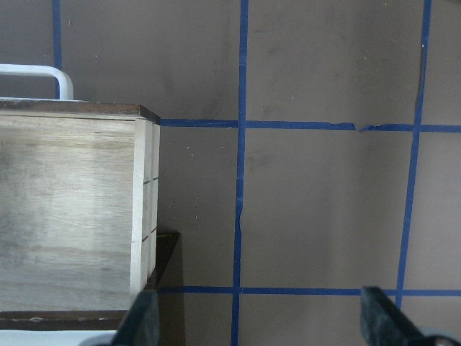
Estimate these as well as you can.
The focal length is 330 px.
Query: Right or left: which way to slide the gripper toward the handle near <9, 70>?
Result: left
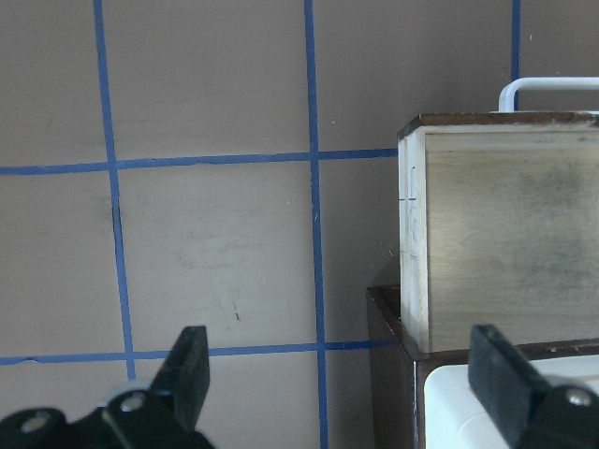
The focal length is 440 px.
Query: Right or left: which way to slide the gripper toward the handle near <560, 83>?
Result: right
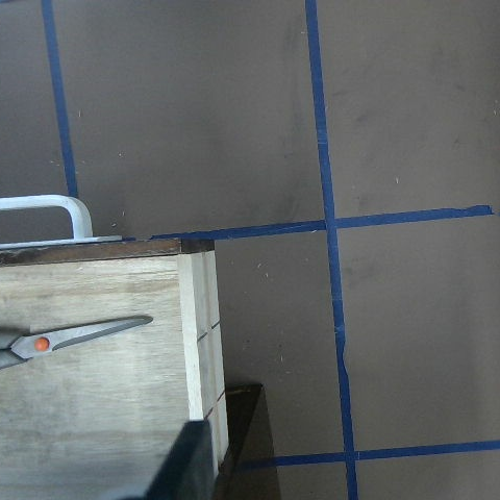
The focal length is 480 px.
Query: Right or left: which way to slide the gripper toward the handle near <78, 210>?
Result: left
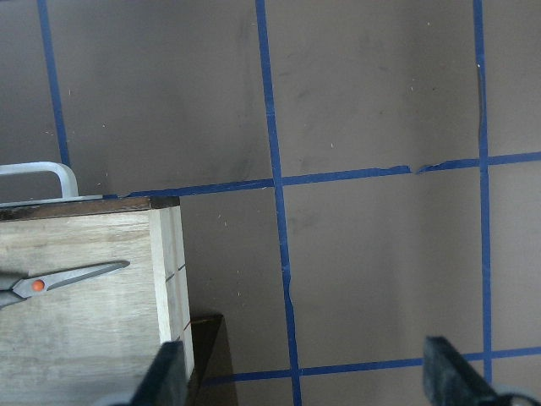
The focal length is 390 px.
Query: Right or left: which way to slide the gripper toward the handle near <68, 182>?
Result: left
